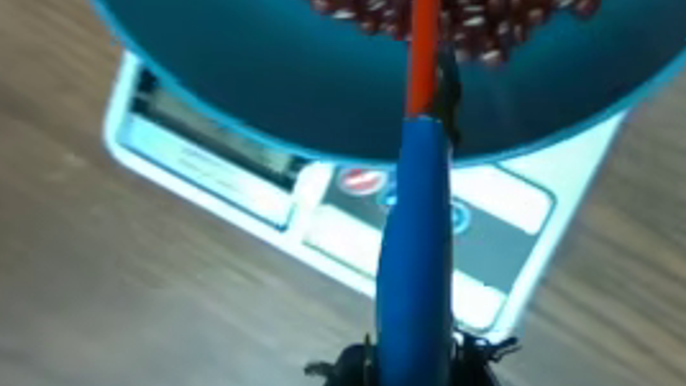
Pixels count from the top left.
Query: how far away is the surface at (72, 24) from the camera in this shot
Tell me briefly.
Result: The camera is 12.0 inches from the surface at (72, 24).
Query: How far is the surface at (111, 131) from the surface at (364, 310)? Tell me briefly.
Result: That's roughly 4.2 inches.
Query: Estimate the real-world distance between the surface at (500, 231) and the surface at (177, 295). Tell me briefly.
Result: The distance is about 5.0 inches.
